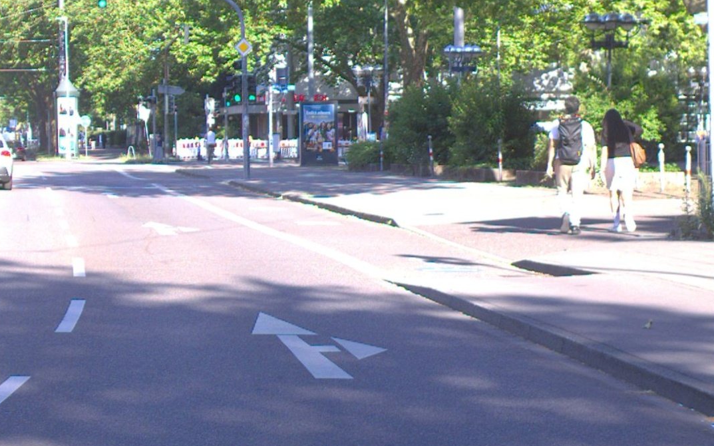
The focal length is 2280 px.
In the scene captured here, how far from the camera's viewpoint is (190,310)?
57.9 ft

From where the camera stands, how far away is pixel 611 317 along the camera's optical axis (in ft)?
53.1

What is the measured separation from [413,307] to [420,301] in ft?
1.66

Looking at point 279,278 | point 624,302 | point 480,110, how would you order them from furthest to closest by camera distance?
point 480,110, point 279,278, point 624,302

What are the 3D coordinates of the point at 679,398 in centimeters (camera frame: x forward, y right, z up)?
(1273, 179, -97)

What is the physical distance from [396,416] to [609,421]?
1.09 meters

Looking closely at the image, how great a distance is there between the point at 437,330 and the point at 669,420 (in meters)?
4.80

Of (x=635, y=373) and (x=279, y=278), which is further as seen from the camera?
(x=279, y=278)

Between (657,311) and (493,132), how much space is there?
40.8m

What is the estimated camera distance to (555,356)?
1475 cm

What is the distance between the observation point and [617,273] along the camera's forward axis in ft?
65.4

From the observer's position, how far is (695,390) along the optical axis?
12.8 metres

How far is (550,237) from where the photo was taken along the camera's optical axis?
27.8 meters

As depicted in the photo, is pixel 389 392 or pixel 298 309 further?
pixel 298 309

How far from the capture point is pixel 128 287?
19671 mm

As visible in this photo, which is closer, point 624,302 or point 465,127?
point 624,302

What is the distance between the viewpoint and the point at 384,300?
62.5ft

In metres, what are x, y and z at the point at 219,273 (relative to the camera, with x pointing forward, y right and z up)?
(21.63, -1.31, -0.47)

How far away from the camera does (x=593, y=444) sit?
1086 cm

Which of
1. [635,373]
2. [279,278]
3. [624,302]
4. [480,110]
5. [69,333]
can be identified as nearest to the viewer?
[635,373]

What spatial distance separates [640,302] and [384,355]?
128 inches

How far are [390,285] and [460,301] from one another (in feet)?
5.12

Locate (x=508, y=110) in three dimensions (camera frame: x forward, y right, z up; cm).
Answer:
(5657, 376, 276)
